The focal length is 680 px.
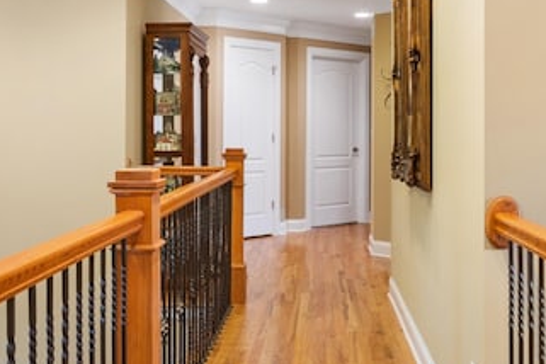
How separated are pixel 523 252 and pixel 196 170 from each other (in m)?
3.01

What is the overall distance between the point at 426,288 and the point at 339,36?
5.56 metres

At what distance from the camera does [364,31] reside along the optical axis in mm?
8478

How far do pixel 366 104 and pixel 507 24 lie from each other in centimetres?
663

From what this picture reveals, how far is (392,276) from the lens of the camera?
4.87m

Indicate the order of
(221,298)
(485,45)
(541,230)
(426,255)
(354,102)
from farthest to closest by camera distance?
(354,102) > (221,298) > (426,255) > (485,45) > (541,230)

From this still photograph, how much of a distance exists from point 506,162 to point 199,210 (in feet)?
5.67

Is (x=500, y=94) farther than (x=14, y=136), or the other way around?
(x=14, y=136)

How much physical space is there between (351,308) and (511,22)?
2.93 metres

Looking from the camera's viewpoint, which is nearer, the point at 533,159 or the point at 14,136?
the point at 533,159

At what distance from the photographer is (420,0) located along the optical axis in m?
2.93

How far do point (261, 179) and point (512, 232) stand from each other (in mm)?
5839

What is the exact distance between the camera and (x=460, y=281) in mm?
2450

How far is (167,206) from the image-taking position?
8.22 ft

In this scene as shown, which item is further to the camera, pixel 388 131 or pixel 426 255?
pixel 388 131

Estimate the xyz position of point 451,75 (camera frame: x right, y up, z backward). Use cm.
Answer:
(67, 40, -251)

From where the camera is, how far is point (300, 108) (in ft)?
26.3

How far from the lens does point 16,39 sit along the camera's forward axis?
4.52 m

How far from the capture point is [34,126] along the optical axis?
4564mm

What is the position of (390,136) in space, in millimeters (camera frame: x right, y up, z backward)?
(1158, 447, -6680)

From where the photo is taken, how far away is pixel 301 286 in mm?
5244

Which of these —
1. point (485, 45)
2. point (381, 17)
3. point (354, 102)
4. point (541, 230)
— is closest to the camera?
point (541, 230)

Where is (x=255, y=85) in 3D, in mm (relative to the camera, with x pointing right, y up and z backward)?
(-188, 1077, -7571)
